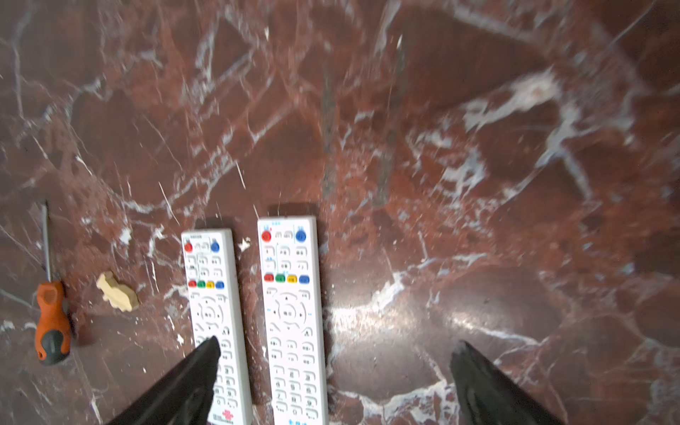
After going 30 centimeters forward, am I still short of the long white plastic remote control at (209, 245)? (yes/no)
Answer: no
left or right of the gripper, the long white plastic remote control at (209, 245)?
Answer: left
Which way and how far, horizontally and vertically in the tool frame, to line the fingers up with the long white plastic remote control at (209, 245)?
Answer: left 10.7 centimeters, down 3.3 centimeters
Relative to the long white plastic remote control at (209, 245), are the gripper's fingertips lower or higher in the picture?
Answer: lower
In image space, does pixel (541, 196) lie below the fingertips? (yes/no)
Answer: no
